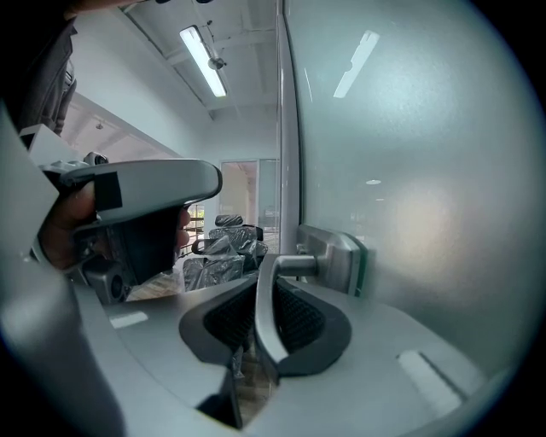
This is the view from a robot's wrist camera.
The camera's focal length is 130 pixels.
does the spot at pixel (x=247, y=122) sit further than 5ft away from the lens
Yep.
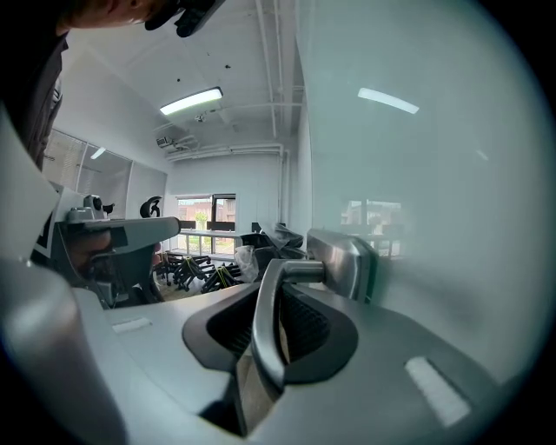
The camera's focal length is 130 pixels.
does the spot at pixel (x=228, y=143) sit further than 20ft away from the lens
Nope.
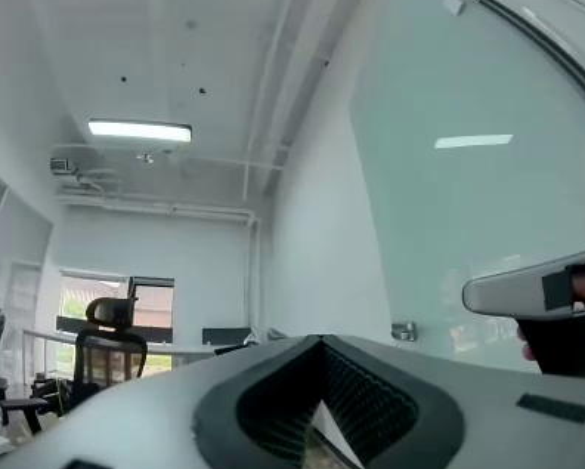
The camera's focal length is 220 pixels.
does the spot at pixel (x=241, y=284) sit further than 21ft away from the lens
Nope.
